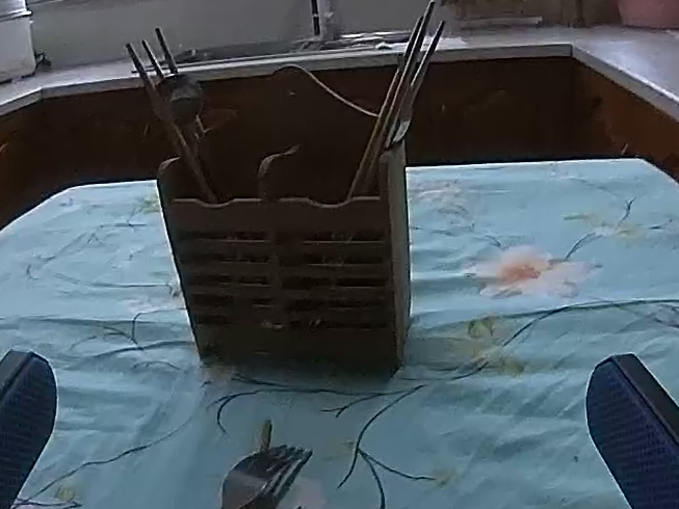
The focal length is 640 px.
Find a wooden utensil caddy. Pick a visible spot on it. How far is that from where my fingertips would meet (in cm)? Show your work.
Where the fingertips would meet: pixel (320, 345), depth ≈ 12.9 cm
Wooden utensil caddy: pixel (289, 275), depth ≈ 36.5 cm
Ahead = object depth − fingertip depth = 36.5 − 12.9 = 23.6 cm
Right of the fingertips ≈ -1.6 cm
Down from the fingertips ≈ 2.5 cm
Distance = √(ahead² + right² + down²) = √(23.6² + (-1.6)² + 2.5²) = 23.8 cm
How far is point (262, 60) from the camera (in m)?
1.58
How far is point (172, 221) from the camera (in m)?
0.37
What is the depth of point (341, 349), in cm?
37.3
